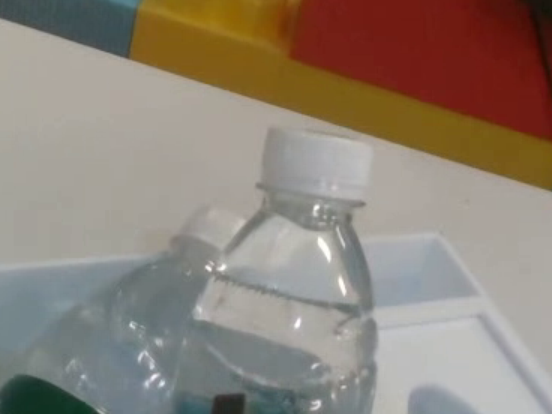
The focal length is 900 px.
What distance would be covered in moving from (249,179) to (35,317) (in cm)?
22.1

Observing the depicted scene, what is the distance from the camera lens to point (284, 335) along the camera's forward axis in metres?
0.254

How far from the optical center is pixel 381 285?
15.88 inches

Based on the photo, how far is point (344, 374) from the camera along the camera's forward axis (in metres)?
0.256

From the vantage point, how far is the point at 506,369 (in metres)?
0.357

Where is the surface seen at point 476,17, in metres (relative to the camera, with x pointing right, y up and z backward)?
(0.180, 0.171, -0.830)

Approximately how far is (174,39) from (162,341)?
1.989 feet

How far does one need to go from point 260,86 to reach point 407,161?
0.314m

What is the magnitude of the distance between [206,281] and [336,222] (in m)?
0.075

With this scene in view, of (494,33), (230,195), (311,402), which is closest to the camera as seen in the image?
(311,402)

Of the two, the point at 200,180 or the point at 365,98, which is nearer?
the point at 200,180

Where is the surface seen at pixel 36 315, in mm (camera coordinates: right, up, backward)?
(-89, -41, -337)

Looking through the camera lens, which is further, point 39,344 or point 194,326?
point 39,344

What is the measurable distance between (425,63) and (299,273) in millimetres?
635

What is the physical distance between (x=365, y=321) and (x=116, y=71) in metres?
0.365

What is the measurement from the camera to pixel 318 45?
863 mm

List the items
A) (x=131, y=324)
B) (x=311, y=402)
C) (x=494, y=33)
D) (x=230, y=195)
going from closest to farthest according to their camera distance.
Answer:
1. (x=311, y=402)
2. (x=131, y=324)
3. (x=230, y=195)
4. (x=494, y=33)

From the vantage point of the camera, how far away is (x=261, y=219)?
0.265m

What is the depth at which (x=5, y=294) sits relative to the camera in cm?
32.4

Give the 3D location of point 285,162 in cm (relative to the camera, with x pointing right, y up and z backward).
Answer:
(0.3, 1.3, -25.7)

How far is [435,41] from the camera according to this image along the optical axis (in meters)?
0.847

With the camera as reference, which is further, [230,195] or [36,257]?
[230,195]

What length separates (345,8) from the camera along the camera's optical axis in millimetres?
842
